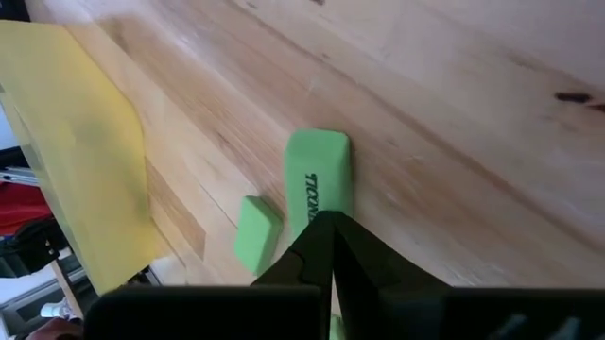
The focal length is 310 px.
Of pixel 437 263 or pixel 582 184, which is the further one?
pixel 437 263

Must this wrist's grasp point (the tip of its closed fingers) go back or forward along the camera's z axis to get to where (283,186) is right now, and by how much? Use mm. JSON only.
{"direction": "forward", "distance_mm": 32}

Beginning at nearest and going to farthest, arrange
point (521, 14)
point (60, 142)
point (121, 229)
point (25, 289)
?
point (521, 14)
point (60, 142)
point (121, 229)
point (25, 289)

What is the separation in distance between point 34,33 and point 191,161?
0.210m

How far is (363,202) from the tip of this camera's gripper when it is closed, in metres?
0.014

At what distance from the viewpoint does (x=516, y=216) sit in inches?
3.02

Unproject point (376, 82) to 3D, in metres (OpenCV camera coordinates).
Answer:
(0.022, -0.026, 0.090)

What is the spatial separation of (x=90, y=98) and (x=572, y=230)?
0.949 ft

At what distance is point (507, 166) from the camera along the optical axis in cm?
7.4

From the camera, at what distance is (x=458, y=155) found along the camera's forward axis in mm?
81

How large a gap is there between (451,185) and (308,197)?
4.7 centimetres

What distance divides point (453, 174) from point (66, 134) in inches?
9.53

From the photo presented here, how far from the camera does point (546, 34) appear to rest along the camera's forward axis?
6.1 cm

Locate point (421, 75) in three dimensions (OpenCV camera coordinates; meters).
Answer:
(0.031, -0.025, 0.081)

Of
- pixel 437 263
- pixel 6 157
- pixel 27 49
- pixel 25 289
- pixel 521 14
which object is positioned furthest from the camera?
pixel 25 289

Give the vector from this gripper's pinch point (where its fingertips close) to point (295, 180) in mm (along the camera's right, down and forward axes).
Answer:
(-13, -15, 1)

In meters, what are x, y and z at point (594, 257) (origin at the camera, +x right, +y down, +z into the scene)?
(0.066, 0.019, 0.068)

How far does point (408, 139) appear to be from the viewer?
0.090m

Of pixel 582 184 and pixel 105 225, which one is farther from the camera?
pixel 105 225

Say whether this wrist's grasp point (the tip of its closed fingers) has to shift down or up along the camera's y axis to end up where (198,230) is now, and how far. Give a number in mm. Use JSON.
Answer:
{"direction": "down", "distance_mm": 29}

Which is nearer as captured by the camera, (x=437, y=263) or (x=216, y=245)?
(x=437, y=263)

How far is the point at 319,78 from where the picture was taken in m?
0.104

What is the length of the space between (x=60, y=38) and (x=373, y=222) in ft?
1.087

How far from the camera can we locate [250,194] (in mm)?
165

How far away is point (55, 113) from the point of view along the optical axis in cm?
21.1

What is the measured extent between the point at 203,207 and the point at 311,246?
159mm

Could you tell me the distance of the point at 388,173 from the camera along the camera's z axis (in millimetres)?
99
